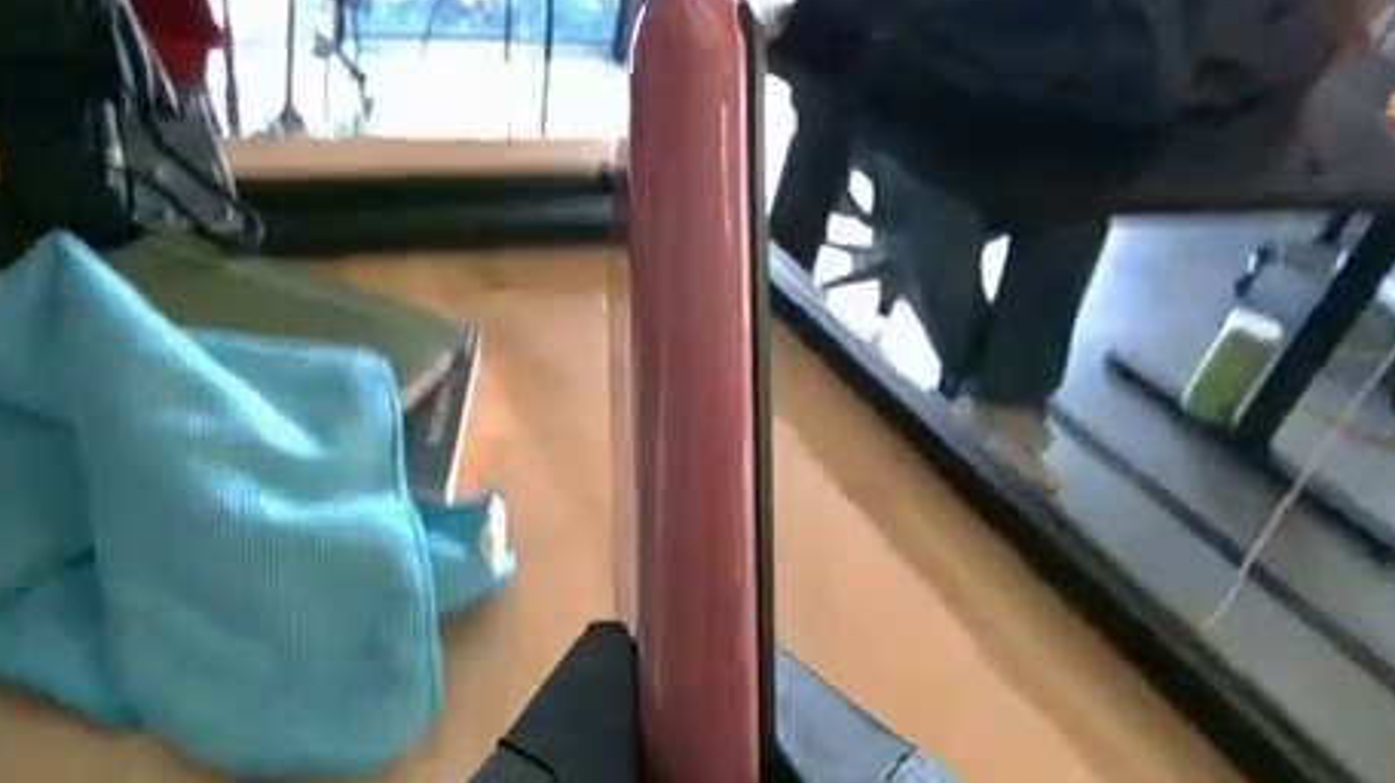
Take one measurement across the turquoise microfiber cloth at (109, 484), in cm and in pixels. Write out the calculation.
True size ≈ 14.1 cm
Edges: (76, 706), (138, 295)
Apparent size = √((138 − 76)² + (706 − 295)²) = 416 px
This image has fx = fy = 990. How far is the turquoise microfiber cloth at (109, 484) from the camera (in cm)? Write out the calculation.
Distance from the camera = focal length × true size / apparent size = 990 × 14.1 / 416 = 33.6 cm
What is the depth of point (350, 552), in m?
0.32
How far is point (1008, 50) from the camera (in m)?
1.00
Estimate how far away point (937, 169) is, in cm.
97.0
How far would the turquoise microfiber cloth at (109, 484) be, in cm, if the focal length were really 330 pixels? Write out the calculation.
Distance from the camera = focal length × true size / apparent size = 330 × 14.1 / 416 = 11.2 cm
